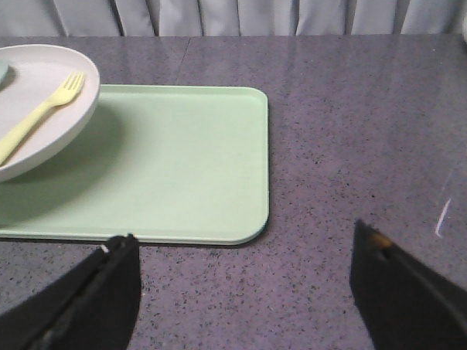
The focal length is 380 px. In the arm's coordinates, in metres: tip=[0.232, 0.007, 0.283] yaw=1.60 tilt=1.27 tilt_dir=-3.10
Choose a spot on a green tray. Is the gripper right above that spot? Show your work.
Green tray: pixel (165, 166)
Where the gripper would land: below the picture
Error right in the picture: about -0.090 m
Error up in the picture: about 0.249 m
Picture right, in the arm's axes = (cos(yaw), sin(yaw)) = (cos(1.60), sin(1.60)) = (-0.029, 1.000)
Picture up, in the arm's axes = (-sin(yaw), cos(yaw)) = (-1.000, -0.029)
Move = error right * picture right + error up * picture up = -0.090 * (-0.029, 1.000) + 0.249 * (-1.000, -0.029) = (-0.246, -0.097) m
New position = tip + move = (0.232, 0.007) + (-0.246, -0.097) = (-0.014, -0.090) m
Distance to move = sqrt((-0.246)^2 + (-0.097)^2) = 0.264 m
Lined up (within 0.02 m)? 0.264 >= 0.02, so no
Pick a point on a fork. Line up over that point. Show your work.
Fork: pixel (70, 87)
Where the gripper would land: below the picture
Error right in the picture: about -0.198 m
Error up in the picture: about 0.321 m
Picture right, in the arm's axes = (cos(yaw), sin(yaw)) = (cos(1.60), sin(1.60)) = (-0.029, 1.000)
Picture up, in the arm's axes = (-sin(yaw), cos(yaw)) = (-1.000, -0.029)
Move = error right * picture right + error up * picture up = -0.198 * (-0.029, 1.000) + 0.321 * (-1.000, -0.029) = (-0.315, -0.207) m
New position = tip + move = (0.232, 0.007) + (-0.315, -0.207) = (-0.083, -0.200) m
Distance to move = sqrt((-0.315)^2 + (-0.207)^2) = 0.377 m
Lined up before the move (within 0.02 m)? 0.377 >= 0.02, so no
